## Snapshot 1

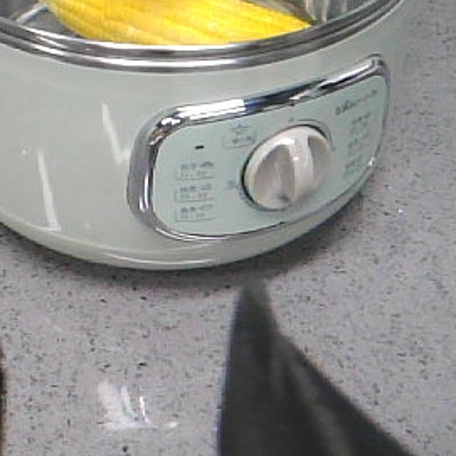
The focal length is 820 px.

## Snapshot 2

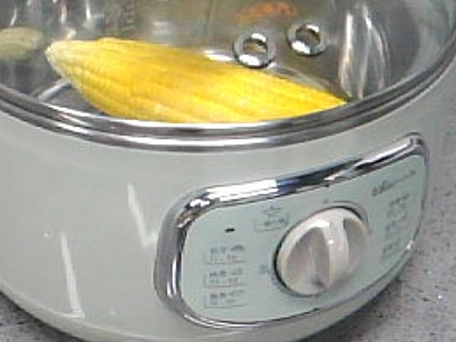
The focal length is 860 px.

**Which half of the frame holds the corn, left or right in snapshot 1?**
left

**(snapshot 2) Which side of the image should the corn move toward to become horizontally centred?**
right

